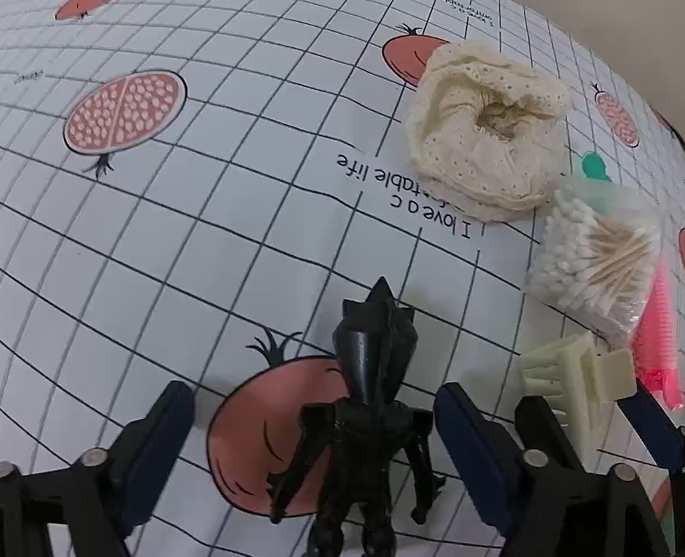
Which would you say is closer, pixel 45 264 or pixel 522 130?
pixel 45 264

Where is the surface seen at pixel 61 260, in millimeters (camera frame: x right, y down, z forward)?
(-120, -9, 115)

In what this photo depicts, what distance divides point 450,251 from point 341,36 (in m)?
0.144

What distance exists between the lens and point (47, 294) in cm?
11.0

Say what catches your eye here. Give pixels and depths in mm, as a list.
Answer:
- black spiky plastic figurine [365, 415]: 96 mm

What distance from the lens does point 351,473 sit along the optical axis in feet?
0.309

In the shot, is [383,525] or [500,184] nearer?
[383,525]

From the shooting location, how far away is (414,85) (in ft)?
0.561

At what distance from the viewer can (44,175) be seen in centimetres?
12.3

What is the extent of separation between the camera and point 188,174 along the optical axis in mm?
135

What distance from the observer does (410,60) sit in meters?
0.178

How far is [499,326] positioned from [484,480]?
82 mm

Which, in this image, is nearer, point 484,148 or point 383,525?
point 383,525

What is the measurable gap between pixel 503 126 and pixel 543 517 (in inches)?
6.26

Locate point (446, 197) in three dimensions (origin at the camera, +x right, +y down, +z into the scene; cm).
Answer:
(4.6, -3.6, 14.7)

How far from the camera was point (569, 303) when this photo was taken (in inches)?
5.13

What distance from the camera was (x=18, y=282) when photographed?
10.8cm

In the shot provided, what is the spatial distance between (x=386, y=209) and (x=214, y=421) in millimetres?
107
